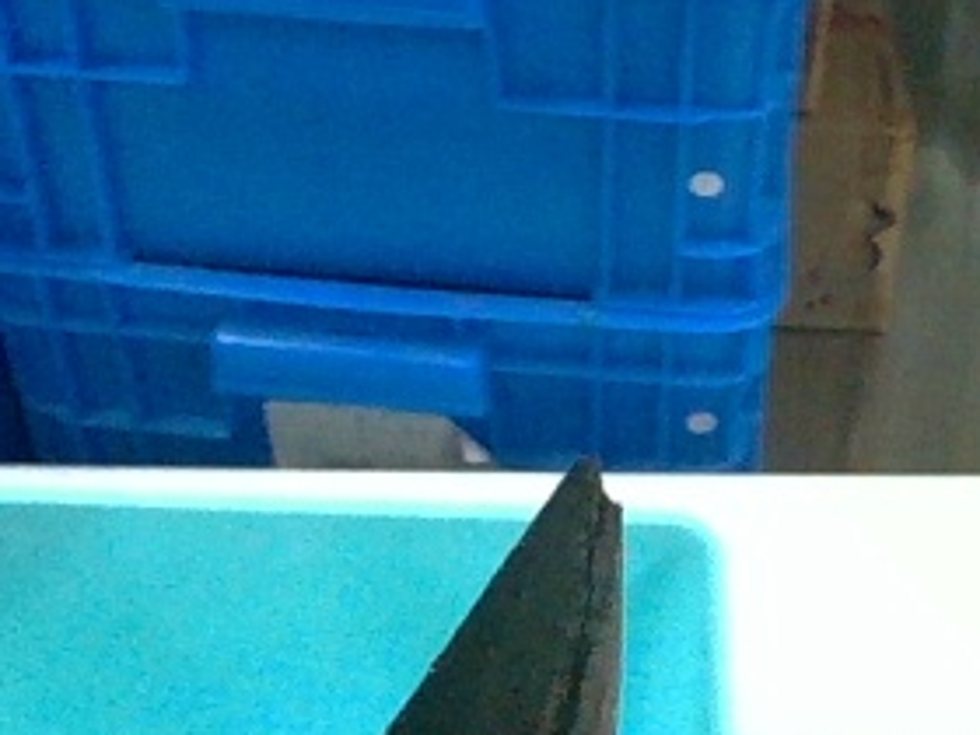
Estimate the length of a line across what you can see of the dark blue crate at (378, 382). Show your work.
Actual span ≈ 29.8 cm
Opposite edges: (11, 354), (761, 412)
Apparent span = √((761 − 11)² + (412 − 354)²) = 752 px
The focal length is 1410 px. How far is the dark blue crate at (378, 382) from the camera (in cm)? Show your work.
Depth = focal length × actual span / apparent span = 1410 × 29.8 / 752 = 55.9 cm
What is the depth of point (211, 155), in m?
0.505
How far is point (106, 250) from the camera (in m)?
0.525
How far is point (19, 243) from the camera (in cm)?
52.8
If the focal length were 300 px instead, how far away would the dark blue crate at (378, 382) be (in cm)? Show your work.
Depth = focal length × actual span / apparent span = 300 × 29.8 / 752 = 11.9 cm
